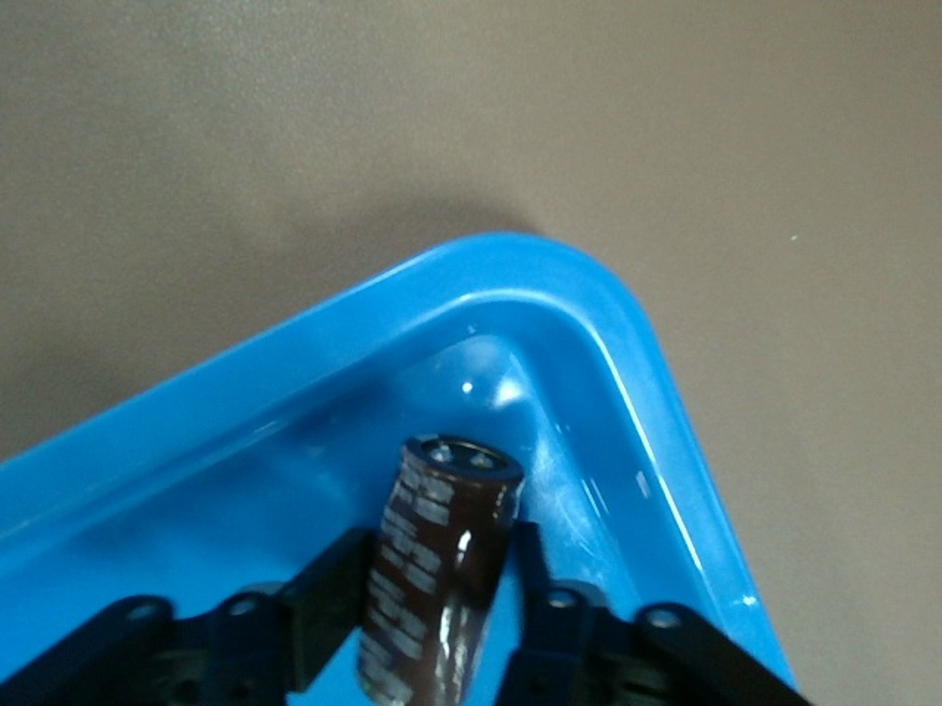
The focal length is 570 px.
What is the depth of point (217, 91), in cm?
12.7
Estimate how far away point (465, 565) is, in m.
0.123
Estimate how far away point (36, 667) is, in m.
0.092
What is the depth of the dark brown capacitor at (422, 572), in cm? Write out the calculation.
Actual span ~ 2.8 cm
Edge pixels: (373, 560), (494, 590)
Span in pixels = sqrt((494 - 373)**2 + (590 - 560)**2) = 125 px
Distance = focal length * actual span / span in pixels = 570 * 2.8 / 125 = 12.8 cm
